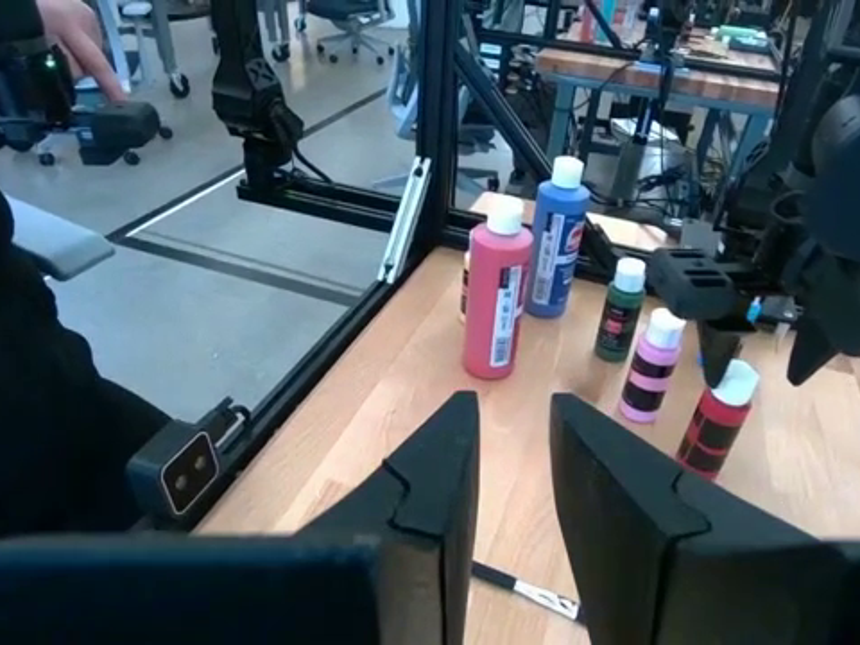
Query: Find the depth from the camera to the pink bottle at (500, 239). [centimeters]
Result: About 45.8cm
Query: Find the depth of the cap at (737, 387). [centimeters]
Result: About 40.1cm
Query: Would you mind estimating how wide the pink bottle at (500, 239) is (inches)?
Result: About 1.8in
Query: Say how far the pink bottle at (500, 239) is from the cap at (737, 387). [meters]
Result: About 0.203m
